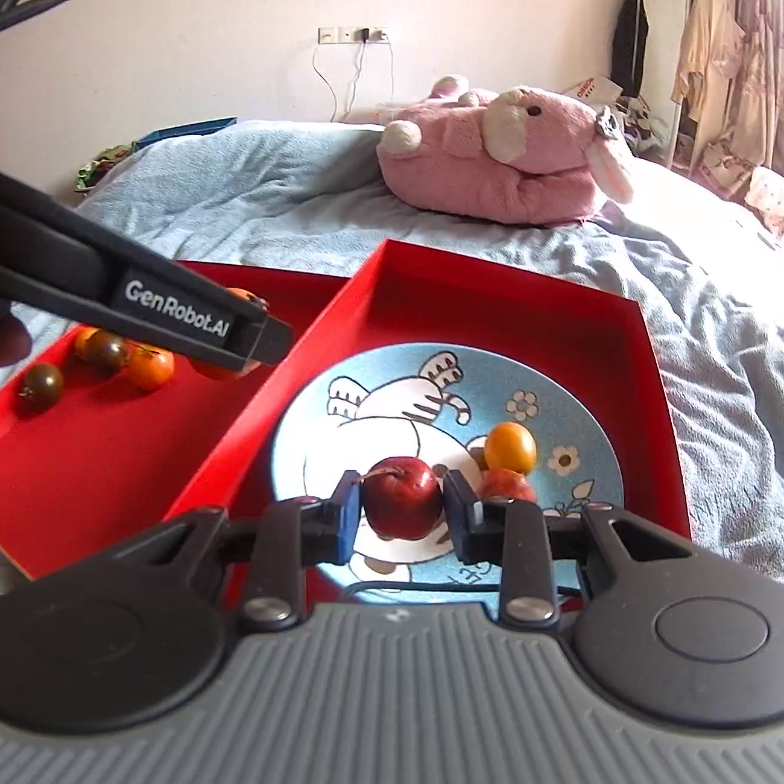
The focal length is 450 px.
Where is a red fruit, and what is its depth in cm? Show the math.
Position in the image: (400, 488)
Edges: (402, 456), (402, 538)
Apparent span = 538 − 456 = 82 px
Real span ≈ 2.6 cm
Distance = focal length × real span / apparent span = 450 × 2.6 / 82 = 14.3 cm
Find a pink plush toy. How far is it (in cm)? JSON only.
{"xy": [521, 154], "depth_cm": 57.6}
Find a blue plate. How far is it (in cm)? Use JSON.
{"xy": [430, 401], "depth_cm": 32.3}
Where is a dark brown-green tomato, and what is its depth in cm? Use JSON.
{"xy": [42, 388], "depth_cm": 28.1}
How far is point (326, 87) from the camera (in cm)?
186.5
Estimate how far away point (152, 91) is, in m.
1.667
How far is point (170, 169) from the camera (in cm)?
58.2
